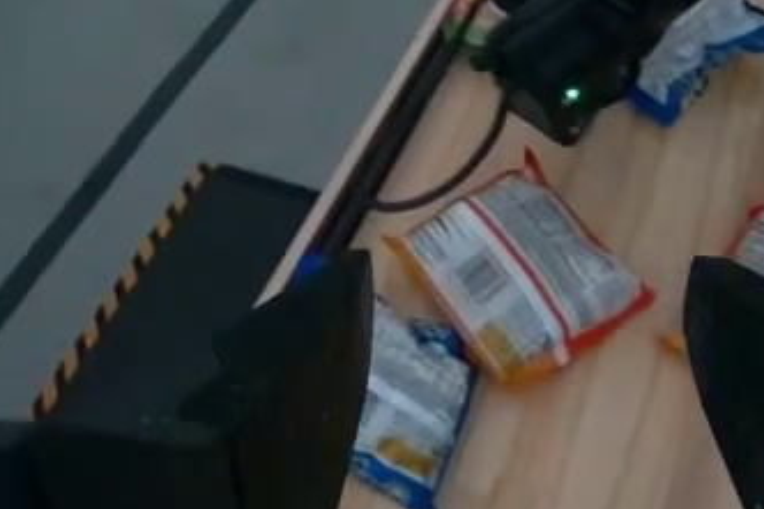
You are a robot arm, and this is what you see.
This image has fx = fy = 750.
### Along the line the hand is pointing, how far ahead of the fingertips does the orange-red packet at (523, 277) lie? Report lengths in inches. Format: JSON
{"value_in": 11.8}

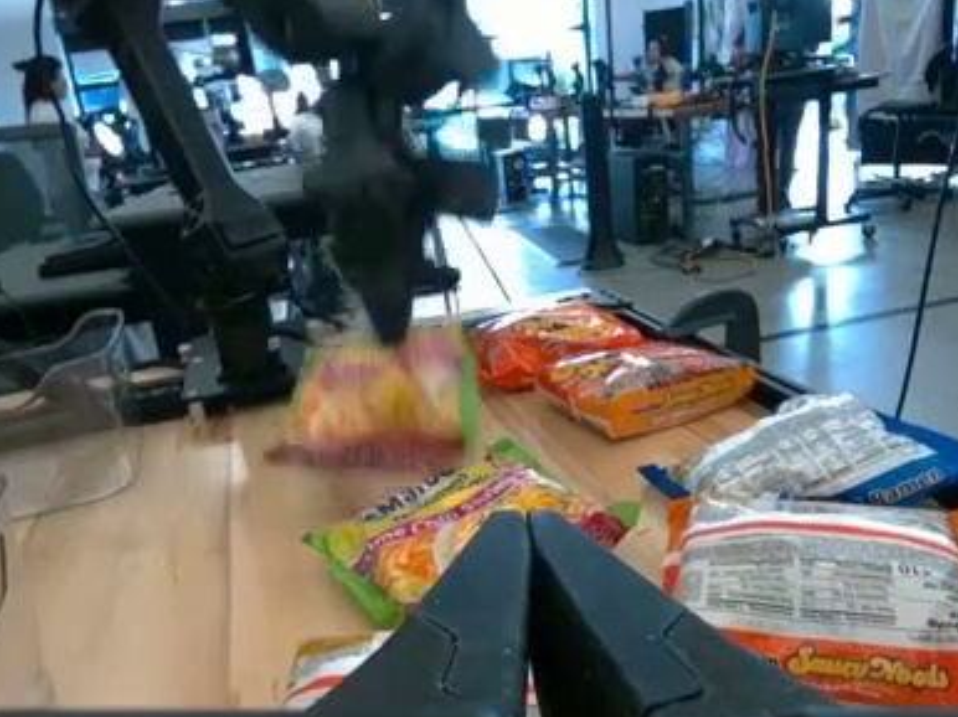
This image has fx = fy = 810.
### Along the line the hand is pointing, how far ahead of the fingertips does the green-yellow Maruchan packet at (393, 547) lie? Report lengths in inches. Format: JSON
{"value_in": 10.3}

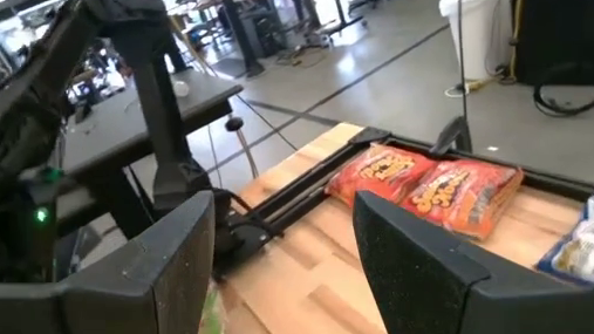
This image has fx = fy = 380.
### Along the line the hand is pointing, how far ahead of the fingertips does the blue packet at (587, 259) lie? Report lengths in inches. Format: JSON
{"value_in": 8.3}

